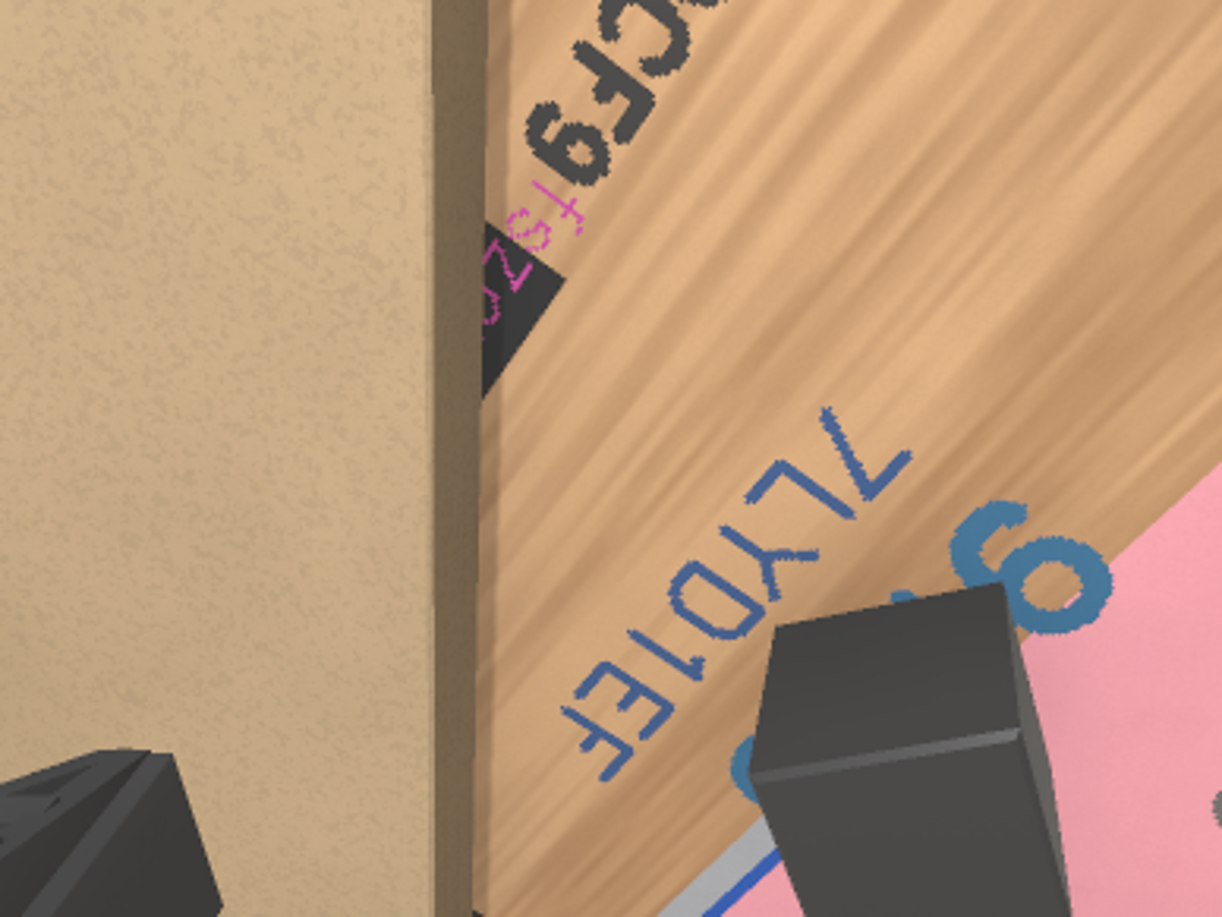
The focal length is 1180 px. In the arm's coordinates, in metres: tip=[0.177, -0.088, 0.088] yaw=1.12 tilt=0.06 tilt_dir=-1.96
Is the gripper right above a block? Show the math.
Block: pixel (911, 779)
Spot straight below the gripper: (882, 340)
Gap right in the image ≈ 0.006 m
Gap up in the image ≈ -0.052 m
Image right, in the arm's axes = (cos(yaw), sin(yaw)) = (cos(1.12), sin(1.12)) = (0.436, 0.900)
Image up, in the arm's axes = (-sin(yaw), cos(yaw)) = (-0.900, 0.436)
Move = gap right × image right + gap up × image up = 0.006 × (0.436, 0.900) + (-0.052) × (-0.900, 0.436) = (0.049, -0.017) m
Target = tip + move = (0.177, -0.088) + (0.049, -0.017) = (0.226, -0.105) m
Distance to move = √(0.049² + (-0.017)²) = 0.052 m
Lined up (within 0.02 m)? 0.052 ≥ 0.02, so no
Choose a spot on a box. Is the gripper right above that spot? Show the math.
Box: pixel (143, 297)
Spot straight below the gripper: (882, 340)
Gap right in the image ≈ -0.104 m
Gap up in the image ≈ 0.014 m
Image right, in the arm's axes = (cos(yaw), sin(yaw)) = (cos(1.12), sin(1.12)) = (0.436, 0.900)
Image up, in the arm's axes = (-sin(yaw), cos(yaw)) = (-0.900, 0.436)
Move = gap right × image right + gap up × image up = -0.104 × (0.436, 0.900) + 0.014 × (-0.900, 0.436) = (-0.058, -0.087) m
Target = tip + move = (0.177, -0.088) + (-0.058, -0.087) = (0.119, -0.175) m
Distance to move = √((-0.058)² + (-0.087)²) = 0.105 m
Lined up (within 0.02 m)? 0.105 ≥ 0.02, so no
